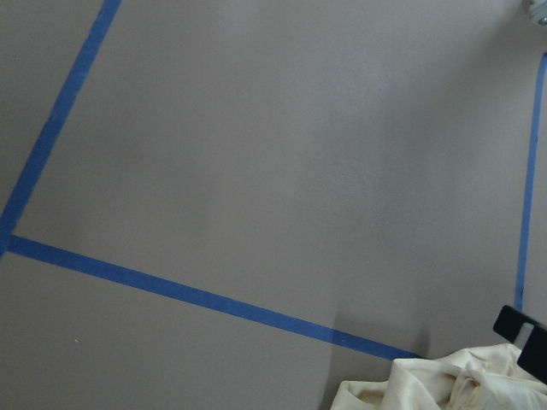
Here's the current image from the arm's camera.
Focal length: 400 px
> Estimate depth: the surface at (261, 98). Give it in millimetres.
approximately 302 mm
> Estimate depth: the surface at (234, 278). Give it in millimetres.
approximately 271 mm
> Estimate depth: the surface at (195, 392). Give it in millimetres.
approximately 250 mm
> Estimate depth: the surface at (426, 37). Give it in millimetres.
approximately 373 mm
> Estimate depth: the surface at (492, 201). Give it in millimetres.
approximately 366 mm
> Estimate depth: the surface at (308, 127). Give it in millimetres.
approximately 312 mm
